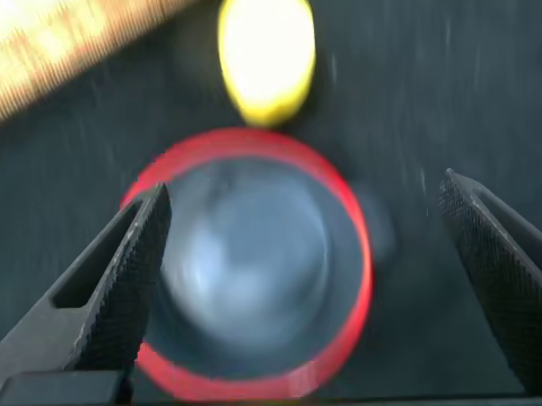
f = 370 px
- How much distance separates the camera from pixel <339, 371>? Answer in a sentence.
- The distance between the lens and pixel <339, 371> is 27.0 centimeters.
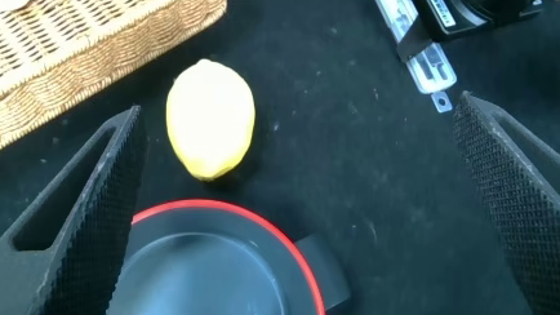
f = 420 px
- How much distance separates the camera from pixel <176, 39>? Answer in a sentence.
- The distance between the lens and pixel <176, 39> is 34.2 centimeters.
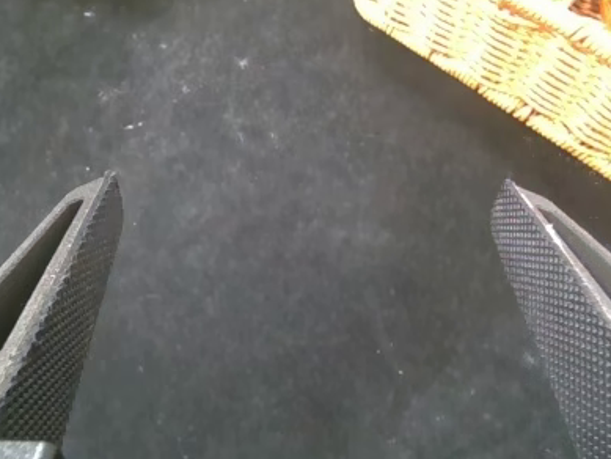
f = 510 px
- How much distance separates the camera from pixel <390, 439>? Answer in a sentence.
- The distance between the lens and pixel <390, 439> is 21.6 centimeters.
